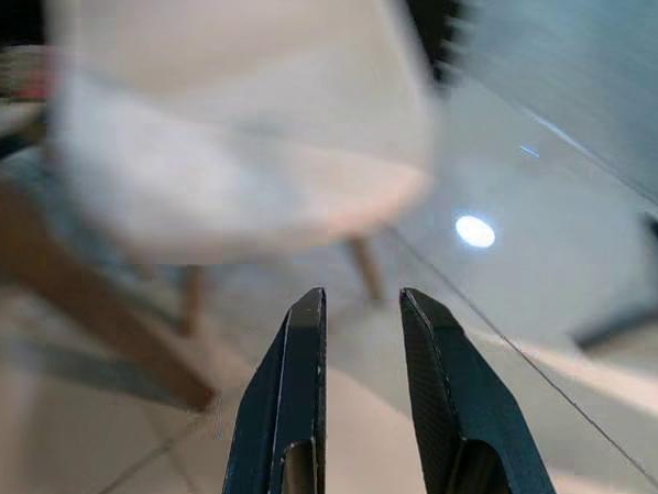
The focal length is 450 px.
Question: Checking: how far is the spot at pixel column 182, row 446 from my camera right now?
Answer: It's roughly 75.6 cm from the lens.

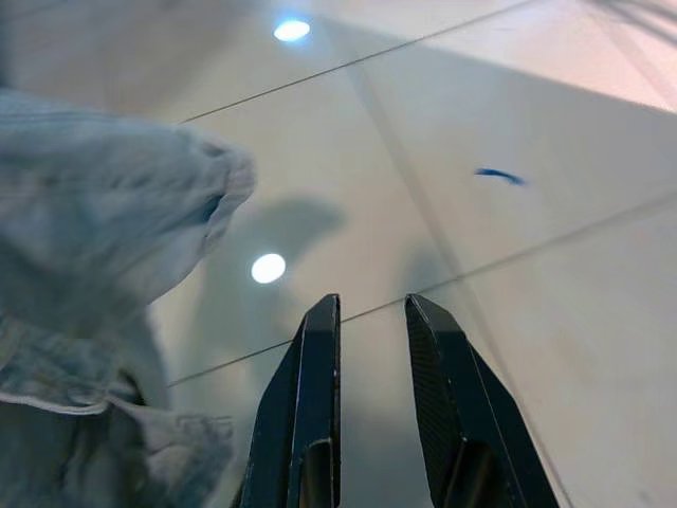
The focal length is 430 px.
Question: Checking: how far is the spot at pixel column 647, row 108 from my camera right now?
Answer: It's roughly 91.0 cm from the lens.

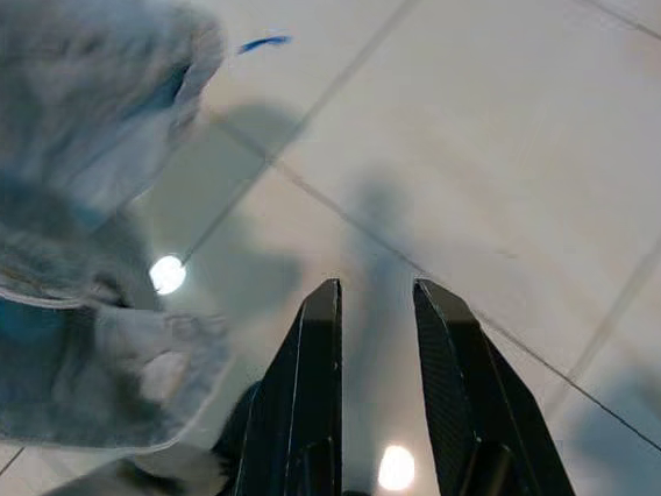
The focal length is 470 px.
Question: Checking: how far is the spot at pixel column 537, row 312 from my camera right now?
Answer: It's roughly 74.9 cm from the lens.

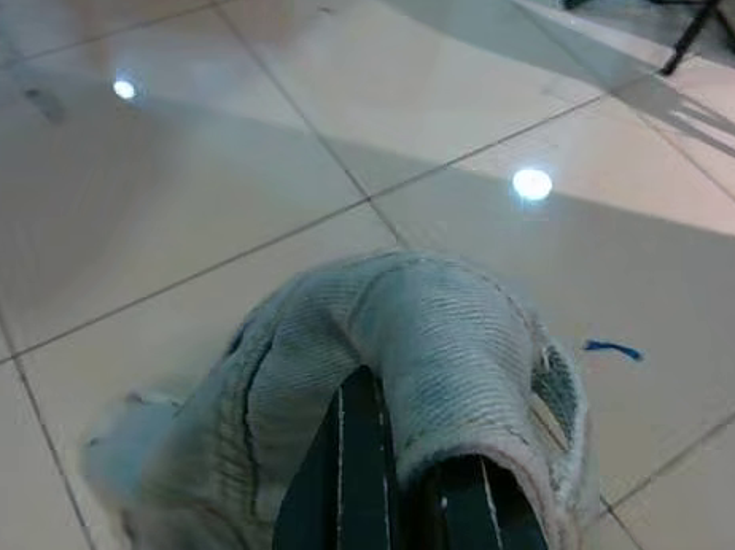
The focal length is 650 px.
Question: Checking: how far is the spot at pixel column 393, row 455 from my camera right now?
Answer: It's roughly 7.5 cm from the lens.

